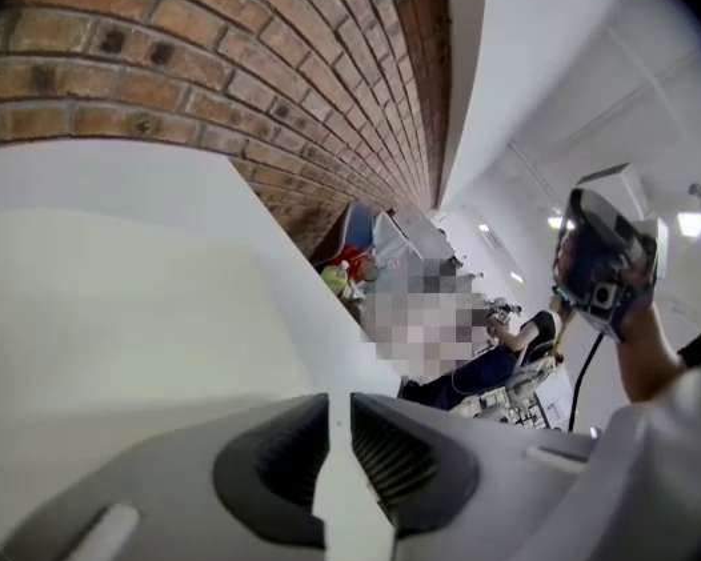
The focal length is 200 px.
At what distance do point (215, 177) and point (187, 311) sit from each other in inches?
11.05

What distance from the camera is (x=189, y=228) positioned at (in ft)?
0.666

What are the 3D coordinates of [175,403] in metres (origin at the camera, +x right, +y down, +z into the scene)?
(-0.126, 0.087, 0.098)

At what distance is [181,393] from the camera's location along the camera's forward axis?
106mm

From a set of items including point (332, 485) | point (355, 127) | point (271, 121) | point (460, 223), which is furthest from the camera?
point (460, 223)

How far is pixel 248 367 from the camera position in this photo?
0.162 metres

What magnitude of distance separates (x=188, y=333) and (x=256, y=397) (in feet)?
0.271

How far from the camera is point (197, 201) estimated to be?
0.779ft

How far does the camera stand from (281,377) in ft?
0.595

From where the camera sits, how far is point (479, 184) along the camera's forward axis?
11.640 ft

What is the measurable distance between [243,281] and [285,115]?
0.439m

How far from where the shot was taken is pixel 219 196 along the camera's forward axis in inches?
10.96

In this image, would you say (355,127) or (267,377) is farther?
(355,127)

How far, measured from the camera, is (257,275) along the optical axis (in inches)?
9.63

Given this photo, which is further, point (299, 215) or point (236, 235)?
point (299, 215)

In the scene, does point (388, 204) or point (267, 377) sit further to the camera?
point (388, 204)

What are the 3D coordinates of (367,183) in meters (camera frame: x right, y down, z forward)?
(0.094, -0.532, 1.050)

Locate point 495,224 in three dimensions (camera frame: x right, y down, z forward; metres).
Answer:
(2.889, -1.160, 3.545)

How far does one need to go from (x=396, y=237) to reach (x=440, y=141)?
2.563ft

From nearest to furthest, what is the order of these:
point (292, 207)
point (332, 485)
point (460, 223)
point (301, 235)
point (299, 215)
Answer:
point (332, 485) < point (292, 207) < point (299, 215) < point (301, 235) < point (460, 223)

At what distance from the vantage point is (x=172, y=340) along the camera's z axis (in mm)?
124

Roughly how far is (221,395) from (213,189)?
0.312m

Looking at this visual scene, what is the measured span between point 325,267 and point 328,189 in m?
0.343
